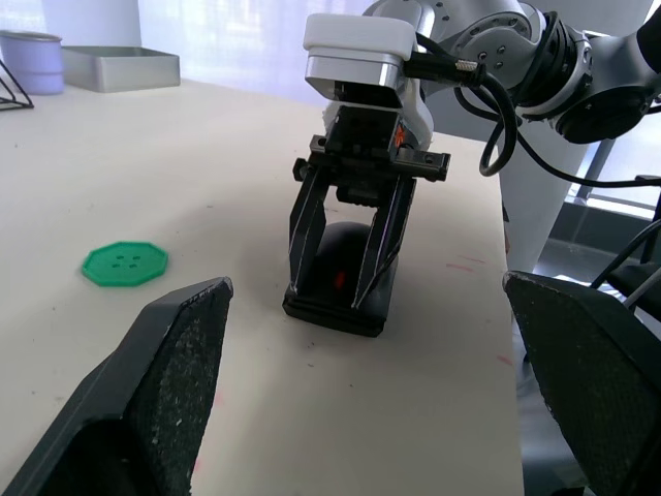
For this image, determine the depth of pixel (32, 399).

6.5 in

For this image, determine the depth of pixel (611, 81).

11.8 in

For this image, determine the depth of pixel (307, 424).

6.8 in

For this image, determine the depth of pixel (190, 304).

3.1 in

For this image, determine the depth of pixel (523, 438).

7.2 in

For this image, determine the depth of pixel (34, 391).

6.6 in

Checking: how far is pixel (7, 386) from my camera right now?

6.6 in

